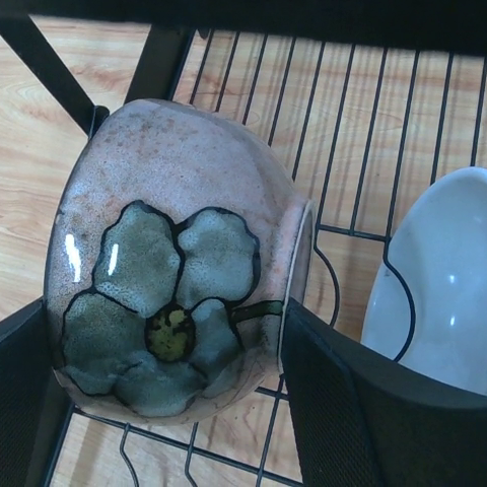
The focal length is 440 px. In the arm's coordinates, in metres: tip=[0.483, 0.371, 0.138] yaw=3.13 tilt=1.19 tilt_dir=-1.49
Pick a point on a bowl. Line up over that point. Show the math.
Bowl: pixel (181, 242)
Where the gripper would land: (170, 298)
Gap right in the picture: about 0.015 m
Gap up in the picture: about 0.005 m
Picture right, in the arm's axes = (cos(yaw), sin(yaw)) = (cos(3.13), sin(3.13)) = (-1.000, 0.012)
Picture up, in the arm's axes = (-sin(yaw), cos(yaw)) = (-0.012, -1.000)
Move = gap right * picture right + gap up * picture up = 0.015 * (-1.000, 0.012) + 0.005 * (-0.012, -1.000) = (-0.015, -0.005) m
New position = tip + move = (0.483, 0.371) + (-0.015, -0.005) = (0.468, 0.366) m
Length of the move = sqrt((-0.015)^2 + (-0.005)^2) = 0.016 m
Lined up already (within 0.02 m)? 0.016 < 0.02, so yes
